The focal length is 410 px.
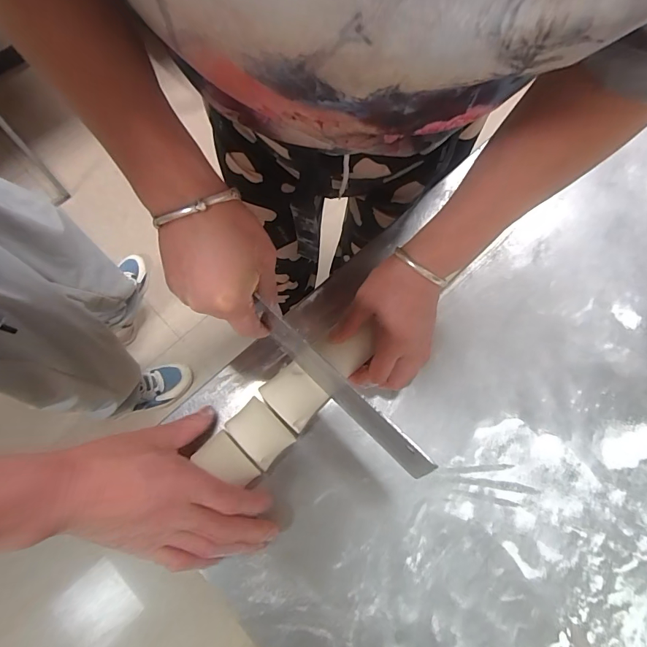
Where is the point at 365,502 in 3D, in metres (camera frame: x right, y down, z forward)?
(0.040, 0.168, 0.384)

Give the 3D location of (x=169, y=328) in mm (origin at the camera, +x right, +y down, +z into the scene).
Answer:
(-460, 16, 1218)

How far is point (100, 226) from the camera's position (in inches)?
48.64

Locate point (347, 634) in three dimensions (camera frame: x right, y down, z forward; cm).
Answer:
(2.0, 26.5, 34.7)

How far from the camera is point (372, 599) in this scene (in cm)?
35.7

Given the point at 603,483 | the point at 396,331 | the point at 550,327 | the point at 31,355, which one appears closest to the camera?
the point at 396,331

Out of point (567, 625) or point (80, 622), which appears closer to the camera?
point (567, 625)

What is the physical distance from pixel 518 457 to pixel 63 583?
1205 mm

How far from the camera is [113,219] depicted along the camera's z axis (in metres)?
1.237

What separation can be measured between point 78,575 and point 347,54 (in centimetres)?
133.9

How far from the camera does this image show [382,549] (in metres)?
0.370

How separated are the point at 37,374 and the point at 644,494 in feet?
2.286

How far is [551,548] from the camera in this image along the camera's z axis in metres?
0.373

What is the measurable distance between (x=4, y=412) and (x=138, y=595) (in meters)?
0.558

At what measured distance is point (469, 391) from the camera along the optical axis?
419 millimetres

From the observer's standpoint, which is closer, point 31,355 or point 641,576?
point 641,576

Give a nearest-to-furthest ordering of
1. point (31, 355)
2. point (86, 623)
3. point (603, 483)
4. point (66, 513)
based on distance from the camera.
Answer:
point (66, 513)
point (603, 483)
point (31, 355)
point (86, 623)

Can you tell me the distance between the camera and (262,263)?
0.294 meters

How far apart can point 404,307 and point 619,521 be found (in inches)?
11.39

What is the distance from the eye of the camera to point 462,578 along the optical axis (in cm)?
36.4

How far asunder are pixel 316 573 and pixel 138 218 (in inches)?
46.01

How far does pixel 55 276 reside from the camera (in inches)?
27.25

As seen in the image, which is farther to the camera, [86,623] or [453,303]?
[86,623]
